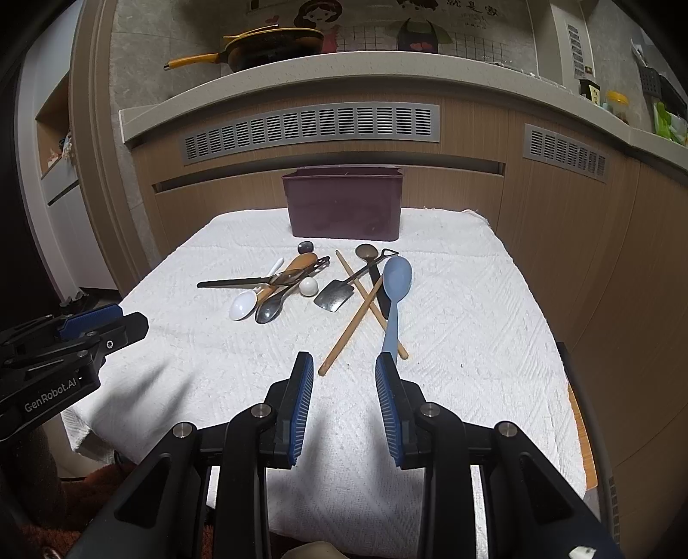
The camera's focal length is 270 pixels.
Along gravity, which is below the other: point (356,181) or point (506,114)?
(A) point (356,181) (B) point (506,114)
A
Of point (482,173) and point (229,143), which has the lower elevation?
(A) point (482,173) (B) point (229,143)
A
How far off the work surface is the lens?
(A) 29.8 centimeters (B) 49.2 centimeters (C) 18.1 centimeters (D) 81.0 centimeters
C
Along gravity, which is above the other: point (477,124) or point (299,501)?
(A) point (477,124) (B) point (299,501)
A
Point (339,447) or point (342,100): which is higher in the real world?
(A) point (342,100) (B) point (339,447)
A
